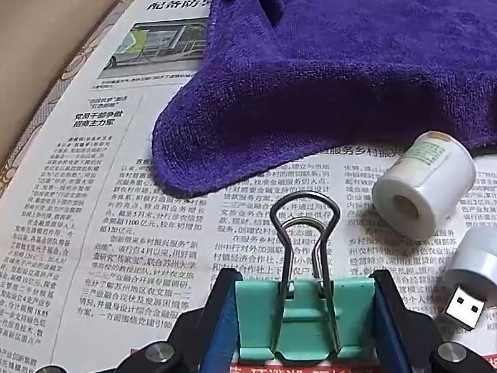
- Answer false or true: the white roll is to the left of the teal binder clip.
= false
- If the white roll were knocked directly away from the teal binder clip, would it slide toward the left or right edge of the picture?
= right
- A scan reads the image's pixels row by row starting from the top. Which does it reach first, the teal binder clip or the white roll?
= the white roll
